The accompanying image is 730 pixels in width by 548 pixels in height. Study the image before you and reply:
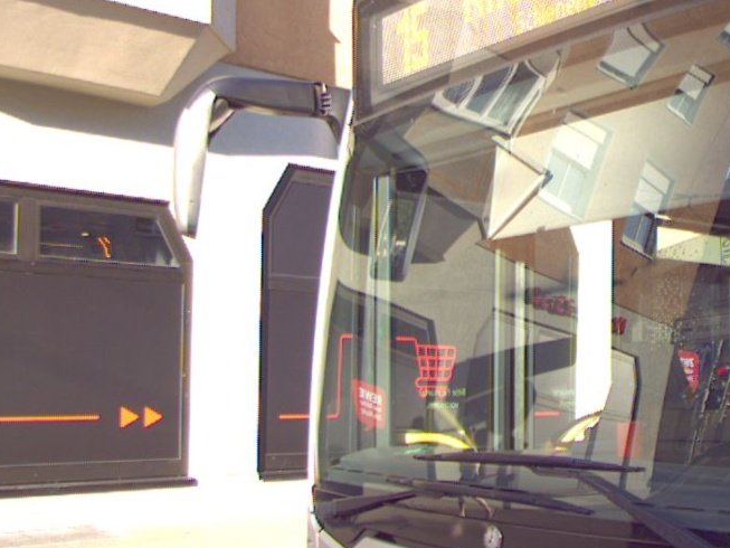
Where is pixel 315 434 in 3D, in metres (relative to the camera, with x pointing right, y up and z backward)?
(-0.17, -0.55, -3.98)

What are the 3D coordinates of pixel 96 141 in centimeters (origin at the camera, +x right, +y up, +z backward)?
(-224, 106, -981)

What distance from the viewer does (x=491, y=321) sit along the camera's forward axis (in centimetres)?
470

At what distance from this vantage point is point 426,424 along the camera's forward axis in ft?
13.9

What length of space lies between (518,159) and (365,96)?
32.4 inches

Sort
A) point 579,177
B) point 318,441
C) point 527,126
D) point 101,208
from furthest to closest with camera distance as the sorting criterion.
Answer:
1. point 101,208
2. point 318,441
3. point 527,126
4. point 579,177

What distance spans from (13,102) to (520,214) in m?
6.93

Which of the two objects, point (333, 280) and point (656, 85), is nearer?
point (656, 85)

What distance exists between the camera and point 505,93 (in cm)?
336

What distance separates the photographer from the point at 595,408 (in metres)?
3.35

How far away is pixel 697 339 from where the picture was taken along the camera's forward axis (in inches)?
142

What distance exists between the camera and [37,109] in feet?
31.3

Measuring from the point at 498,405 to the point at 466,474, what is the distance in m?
1.54

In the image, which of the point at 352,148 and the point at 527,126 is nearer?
the point at 527,126

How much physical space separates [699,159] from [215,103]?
5.76 feet

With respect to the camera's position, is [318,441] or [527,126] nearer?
[527,126]

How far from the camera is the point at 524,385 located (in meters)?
4.63

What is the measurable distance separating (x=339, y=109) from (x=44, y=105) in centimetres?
597

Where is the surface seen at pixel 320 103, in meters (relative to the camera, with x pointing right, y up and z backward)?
(-0.15, 0.60, -4.18)

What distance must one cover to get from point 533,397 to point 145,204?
622 cm

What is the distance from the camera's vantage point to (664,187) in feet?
9.73

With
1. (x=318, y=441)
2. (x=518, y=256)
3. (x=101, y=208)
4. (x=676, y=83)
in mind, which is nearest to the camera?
(x=676, y=83)

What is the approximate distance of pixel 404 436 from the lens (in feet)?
13.7
